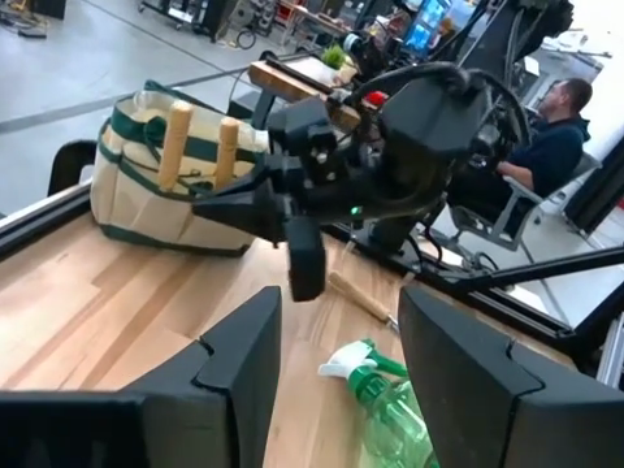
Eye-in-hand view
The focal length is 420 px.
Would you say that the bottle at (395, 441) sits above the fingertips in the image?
no
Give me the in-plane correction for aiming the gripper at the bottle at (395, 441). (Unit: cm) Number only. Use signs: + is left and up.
(-6.6, -21.7)
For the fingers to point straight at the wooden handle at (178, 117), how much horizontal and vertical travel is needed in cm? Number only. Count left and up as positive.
(12.6, 2.7)
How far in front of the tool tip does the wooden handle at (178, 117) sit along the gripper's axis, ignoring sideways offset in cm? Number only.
30.7
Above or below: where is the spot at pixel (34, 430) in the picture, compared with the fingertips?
below
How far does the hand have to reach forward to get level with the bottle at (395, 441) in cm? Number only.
16.9
